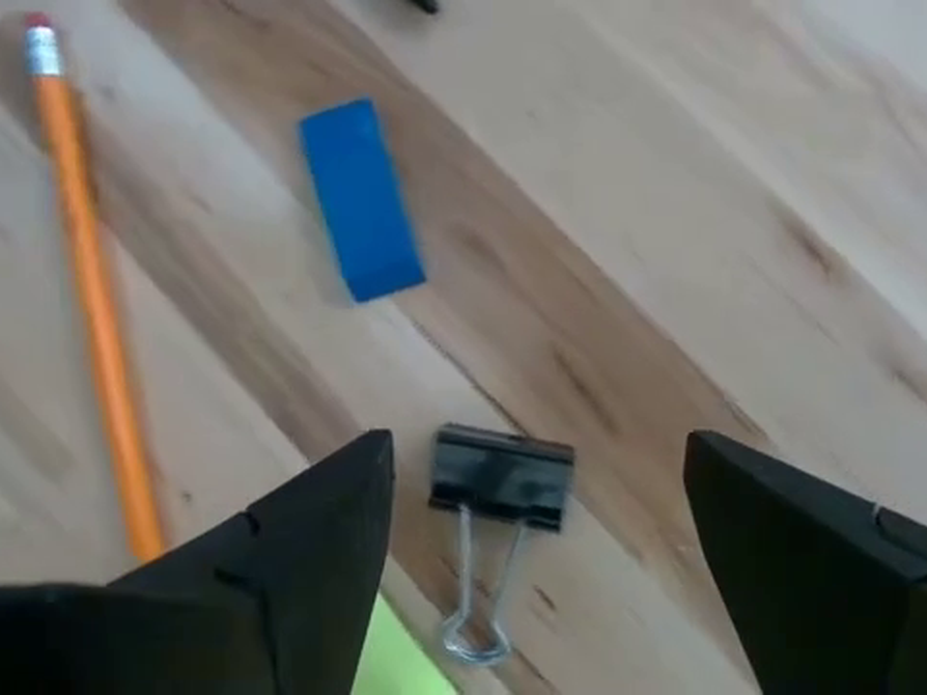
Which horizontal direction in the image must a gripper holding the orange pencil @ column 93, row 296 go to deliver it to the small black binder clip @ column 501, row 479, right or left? Right.
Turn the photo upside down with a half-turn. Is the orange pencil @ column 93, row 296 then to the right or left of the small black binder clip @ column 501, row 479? Right.
